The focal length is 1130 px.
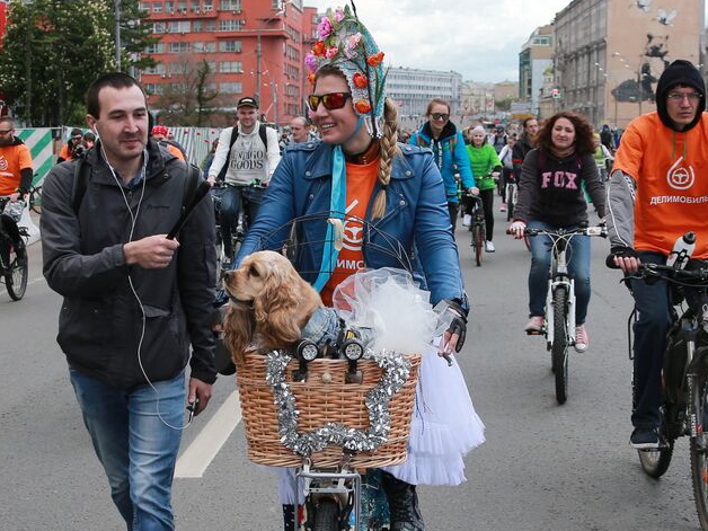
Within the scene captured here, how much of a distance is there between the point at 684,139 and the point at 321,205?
2512 millimetres

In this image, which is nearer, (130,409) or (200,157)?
(130,409)

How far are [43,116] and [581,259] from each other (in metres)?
47.2

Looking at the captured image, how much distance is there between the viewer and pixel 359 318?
10.4 feet

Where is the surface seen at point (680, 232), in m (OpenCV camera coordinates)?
(1.64, -0.16, 5.66)

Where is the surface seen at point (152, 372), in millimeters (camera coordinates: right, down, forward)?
(-657, 349, 3676)

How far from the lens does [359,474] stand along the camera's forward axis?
314 cm

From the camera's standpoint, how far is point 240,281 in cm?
301

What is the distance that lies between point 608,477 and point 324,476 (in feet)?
10.3

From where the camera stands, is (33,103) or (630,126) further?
(33,103)

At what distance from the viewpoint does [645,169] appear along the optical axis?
18.6ft

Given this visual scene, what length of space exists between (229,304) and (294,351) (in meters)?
0.23

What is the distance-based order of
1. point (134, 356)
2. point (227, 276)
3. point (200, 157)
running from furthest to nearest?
point (200, 157) > point (134, 356) > point (227, 276)

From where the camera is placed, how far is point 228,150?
43.7 ft

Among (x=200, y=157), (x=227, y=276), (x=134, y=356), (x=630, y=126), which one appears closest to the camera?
(x=227, y=276)

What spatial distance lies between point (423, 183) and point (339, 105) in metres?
0.39

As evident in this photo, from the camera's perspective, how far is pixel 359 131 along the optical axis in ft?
12.3

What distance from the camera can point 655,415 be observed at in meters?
5.59

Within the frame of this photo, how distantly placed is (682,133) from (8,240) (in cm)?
907

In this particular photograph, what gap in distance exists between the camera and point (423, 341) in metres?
3.16

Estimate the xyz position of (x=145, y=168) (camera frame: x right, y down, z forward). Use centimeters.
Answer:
(-69, -32, 373)

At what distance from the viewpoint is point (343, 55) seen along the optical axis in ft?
12.2

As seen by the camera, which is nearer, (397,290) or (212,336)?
(397,290)
